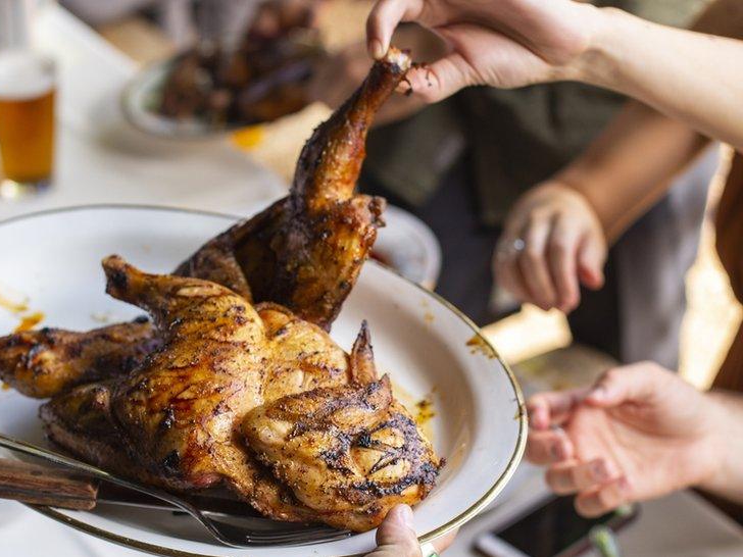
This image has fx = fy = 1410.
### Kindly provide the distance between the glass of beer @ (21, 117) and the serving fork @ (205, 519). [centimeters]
about 64.2 cm

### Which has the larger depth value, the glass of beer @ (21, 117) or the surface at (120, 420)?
the glass of beer @ (21, 117)

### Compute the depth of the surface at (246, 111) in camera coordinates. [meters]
about 1.339 m

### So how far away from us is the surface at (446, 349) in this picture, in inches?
about 31.8 in

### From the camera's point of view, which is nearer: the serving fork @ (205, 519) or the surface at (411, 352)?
the serving fork @ (205, 519)

